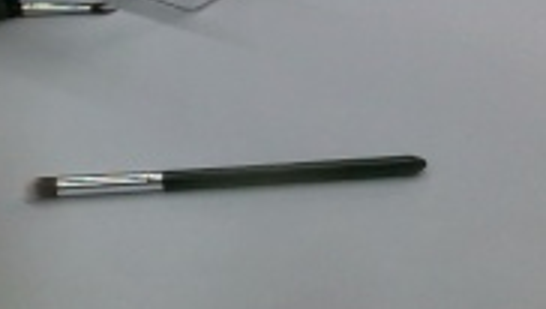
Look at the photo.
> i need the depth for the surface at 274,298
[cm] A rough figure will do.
21
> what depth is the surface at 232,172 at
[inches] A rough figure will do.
10
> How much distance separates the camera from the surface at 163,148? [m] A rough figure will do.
0.27
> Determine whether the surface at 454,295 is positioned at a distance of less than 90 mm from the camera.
No
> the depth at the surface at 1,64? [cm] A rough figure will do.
32
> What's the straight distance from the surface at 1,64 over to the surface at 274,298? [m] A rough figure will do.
0.19
